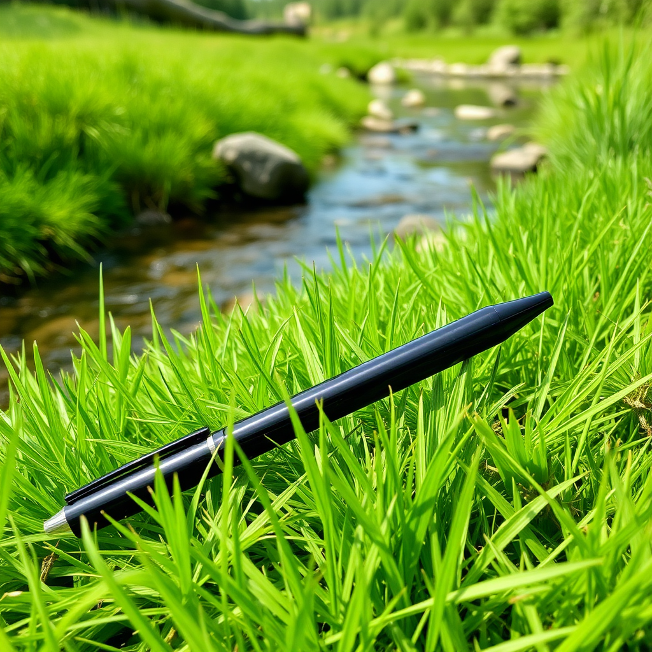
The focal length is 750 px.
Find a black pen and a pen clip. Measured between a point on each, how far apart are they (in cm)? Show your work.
Black pen: pixel (305, 405), depth ~ 18.6 cm
Pen clip: pixel (137, 464), depth ~ 18.7 cm
Offset across the image ~ 4.4 cm
Depth offset = 18.7 - 18.6 = 0.1 cm
Total distance = sqrt(offset across the image**2 + depth offset**2) = sqrt(4.4**2 + 0.1**2) = 4.4 cm
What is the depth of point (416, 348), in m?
0.189
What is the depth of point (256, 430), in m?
0.186
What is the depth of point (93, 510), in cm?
18.3
